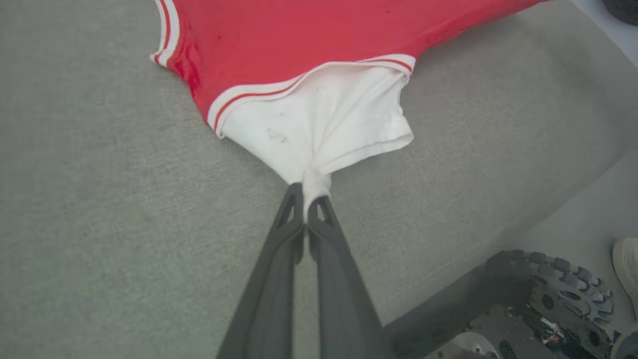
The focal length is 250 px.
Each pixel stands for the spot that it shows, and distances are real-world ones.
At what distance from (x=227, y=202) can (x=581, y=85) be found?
1.444ft

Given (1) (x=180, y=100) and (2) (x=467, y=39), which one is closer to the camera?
(1) (x=180, y=100)

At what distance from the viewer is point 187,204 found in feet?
0.551

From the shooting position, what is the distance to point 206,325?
148mm

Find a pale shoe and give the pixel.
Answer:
[628,265]

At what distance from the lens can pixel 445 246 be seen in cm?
19.2

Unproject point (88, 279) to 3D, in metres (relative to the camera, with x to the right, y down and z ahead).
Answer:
(-0.141, 0.066, 0.144)

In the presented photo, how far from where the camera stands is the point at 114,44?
208mm

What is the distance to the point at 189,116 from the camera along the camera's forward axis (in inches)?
7.48

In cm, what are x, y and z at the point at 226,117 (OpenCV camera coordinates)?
(-6.5, -3.9, 17.3)

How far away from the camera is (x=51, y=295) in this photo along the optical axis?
0.450 ft

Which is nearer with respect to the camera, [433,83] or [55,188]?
[55,188]

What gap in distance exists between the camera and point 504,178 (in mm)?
223

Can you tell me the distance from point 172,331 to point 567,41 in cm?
55.5

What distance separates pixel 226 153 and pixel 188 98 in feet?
0.191

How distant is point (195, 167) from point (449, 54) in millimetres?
280

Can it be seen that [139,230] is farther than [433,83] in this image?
No

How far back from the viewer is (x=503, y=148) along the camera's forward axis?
23.5 cm
